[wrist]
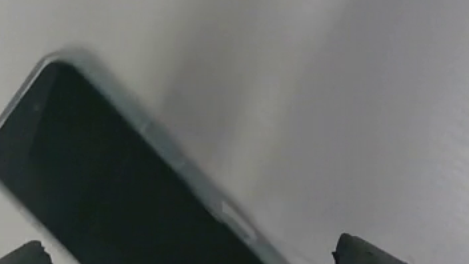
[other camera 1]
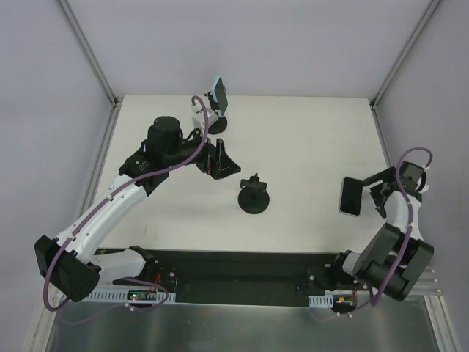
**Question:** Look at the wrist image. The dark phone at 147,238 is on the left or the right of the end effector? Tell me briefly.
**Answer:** The dark phone at 147,238? left.

